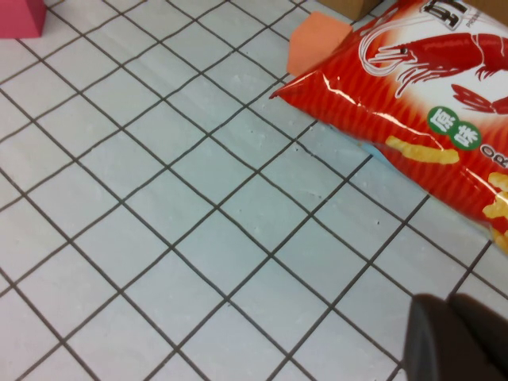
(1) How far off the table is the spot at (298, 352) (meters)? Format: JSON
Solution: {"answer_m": 0.000}
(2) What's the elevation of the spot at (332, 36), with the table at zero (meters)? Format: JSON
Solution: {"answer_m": 0.036}
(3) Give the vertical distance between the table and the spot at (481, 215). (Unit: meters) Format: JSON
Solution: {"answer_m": 0.028}
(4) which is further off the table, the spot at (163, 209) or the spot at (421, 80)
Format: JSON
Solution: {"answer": "spot at (421, 80)"}
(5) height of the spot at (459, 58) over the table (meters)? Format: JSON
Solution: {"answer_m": 0.067}
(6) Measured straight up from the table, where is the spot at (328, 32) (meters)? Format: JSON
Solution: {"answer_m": 0.036}
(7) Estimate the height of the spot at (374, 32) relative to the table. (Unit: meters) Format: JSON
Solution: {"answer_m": 0.065}
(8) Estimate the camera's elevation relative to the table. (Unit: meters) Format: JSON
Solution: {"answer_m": 0.276}
